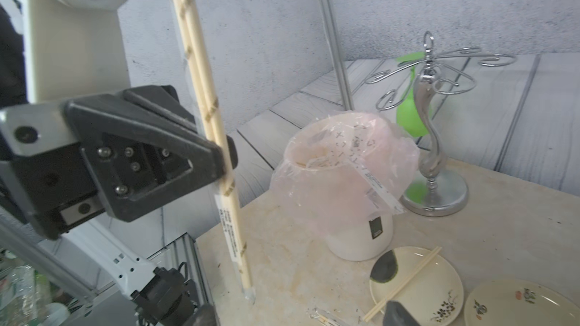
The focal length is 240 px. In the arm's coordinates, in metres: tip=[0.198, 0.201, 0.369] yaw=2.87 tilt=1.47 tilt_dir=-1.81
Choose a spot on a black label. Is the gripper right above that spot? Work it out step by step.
Black label: pixel (377, 228)
Going straight down, the gripper lands: below the picture
Error right in the picture ≈ 0.057 m
Error up in the picture ≈ 0.285 m
Picture right, in the arm's axes = (cos(yaw), sin(yaw)) = (cos(2.87), sin(2.87)) = (-0.963, 0.268)
Picture up, in the arm's axes = (-sin(yaw), cos(yaw)) = (-0.268, -0.963)
Move = error right * picture right + error up * picture up = 0.057 * (-0.963, 0.268) + 0.285 * (-0.268, -0.963) = (-0.131, -0.259) m
New position = tip + move = (0.198, 0.201) + (-0.131, -0.259) = (0.067, -0.058) m
Length of the move = sqrt((-0.131)^2 + (-0.259)^2) = 0.290 m
Lined up (within 0.02 m)? 0.290 >= 0.02, so no
